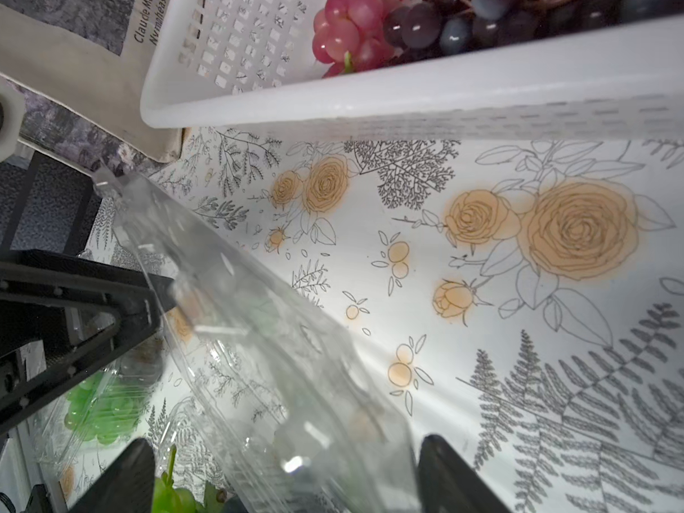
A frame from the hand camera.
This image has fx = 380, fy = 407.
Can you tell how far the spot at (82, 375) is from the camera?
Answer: Approximately 121mm.
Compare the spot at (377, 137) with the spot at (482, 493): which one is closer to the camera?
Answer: The spot at (482, 493) is nearer.
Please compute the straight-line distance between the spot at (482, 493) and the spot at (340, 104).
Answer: About 101mm, straight-line.
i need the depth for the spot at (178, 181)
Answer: About 403mm.
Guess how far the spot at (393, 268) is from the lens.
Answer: That's 219mm.
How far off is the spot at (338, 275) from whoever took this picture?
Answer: Close to 239mm.
